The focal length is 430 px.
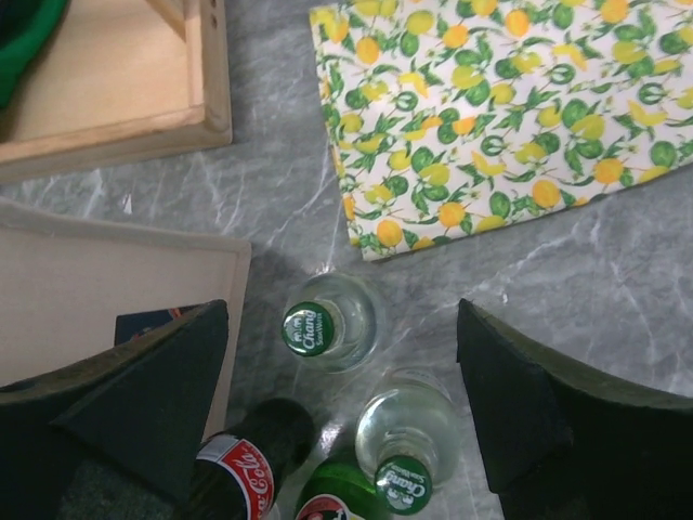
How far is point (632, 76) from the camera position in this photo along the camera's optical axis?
1.140 ft

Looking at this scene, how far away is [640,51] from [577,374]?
0.381 m

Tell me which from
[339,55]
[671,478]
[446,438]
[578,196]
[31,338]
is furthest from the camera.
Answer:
[339,55]

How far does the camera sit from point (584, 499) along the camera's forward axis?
0.069m

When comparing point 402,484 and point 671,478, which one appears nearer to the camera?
point 671,478

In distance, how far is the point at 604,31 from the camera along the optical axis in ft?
1.169

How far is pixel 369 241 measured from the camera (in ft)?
1.156

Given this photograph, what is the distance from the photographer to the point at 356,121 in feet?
1.255

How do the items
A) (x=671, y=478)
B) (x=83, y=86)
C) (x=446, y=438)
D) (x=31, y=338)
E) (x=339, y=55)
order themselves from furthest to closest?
(x=83, y=86), (x=339, y=55), (x=446, y=438), (x=31, y=338), (x=671, y=478)

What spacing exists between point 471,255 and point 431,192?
2.51 inches

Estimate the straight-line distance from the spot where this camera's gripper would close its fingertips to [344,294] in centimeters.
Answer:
9.6

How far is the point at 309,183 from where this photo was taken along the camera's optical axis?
0.393 meters

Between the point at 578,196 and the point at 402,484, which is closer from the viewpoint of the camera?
the point at 402,484

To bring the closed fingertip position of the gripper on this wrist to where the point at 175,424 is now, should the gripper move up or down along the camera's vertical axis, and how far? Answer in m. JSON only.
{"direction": "down", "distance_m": 0.024}

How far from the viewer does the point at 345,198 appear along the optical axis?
374 millimetres

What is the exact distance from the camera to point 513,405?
0.094 m

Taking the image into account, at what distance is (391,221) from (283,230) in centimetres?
10.3

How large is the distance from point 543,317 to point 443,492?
0.166 meters

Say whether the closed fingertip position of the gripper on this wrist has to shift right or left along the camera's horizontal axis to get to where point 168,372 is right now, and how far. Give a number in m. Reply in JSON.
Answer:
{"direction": "left", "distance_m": 0.040}

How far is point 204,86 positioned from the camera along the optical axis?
1.182ft

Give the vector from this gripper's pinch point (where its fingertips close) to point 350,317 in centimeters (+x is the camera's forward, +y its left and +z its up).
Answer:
(8.5, -0.3, -1.5)

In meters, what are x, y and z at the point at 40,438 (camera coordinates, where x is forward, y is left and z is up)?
(0.062, 0.046, -0.027)

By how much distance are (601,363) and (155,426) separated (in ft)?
1.144

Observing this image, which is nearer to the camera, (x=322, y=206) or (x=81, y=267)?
(x=81, y=267)

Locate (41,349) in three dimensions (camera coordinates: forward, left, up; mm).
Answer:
(195, 145, -42)

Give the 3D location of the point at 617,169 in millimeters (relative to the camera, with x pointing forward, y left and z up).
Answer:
(339, -211, 71)

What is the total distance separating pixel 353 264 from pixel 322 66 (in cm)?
18.8
